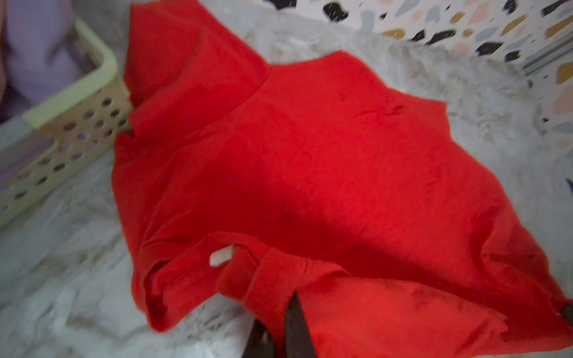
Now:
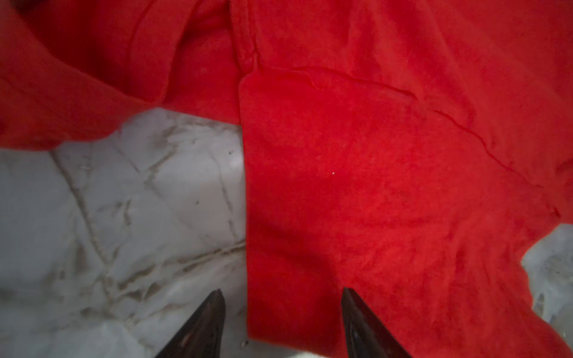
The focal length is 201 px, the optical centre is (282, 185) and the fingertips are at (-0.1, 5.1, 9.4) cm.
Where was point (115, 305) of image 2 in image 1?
[202, 333]
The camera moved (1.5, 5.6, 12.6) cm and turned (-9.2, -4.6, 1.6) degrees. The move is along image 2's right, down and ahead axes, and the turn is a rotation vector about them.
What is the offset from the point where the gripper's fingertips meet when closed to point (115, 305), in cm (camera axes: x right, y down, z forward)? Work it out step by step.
Same point in image 1: (202, 333)
Lens distortion: small
Without the rotation = (202, 333) rotated by (9.2, 4.6, -1.6) degrees = (230, 287)
Shift in x = 230 - 115 = 115 px
Pixels from centre = 230 - 282 = -52 px
Depth = (focal length · move right - pixels from centre · move ahead) / shift = (201 · 1.5 - (-52) · 12.6) / 115 = (301.5 - (-655.2)) / 115 = 956.7 / 115 = 8.3 cm
Right of the camera ≈ -6.9 cm
Down from the camera ≈ 4.7 cm
Offset = (right, down, depth) - fingertips = (-6.9, 4.7, 8.3) - (-0.1, 5.1, 9.4) = (-6.8, -0.4, -1.1) cm
Is that point where the fingertips would close? no
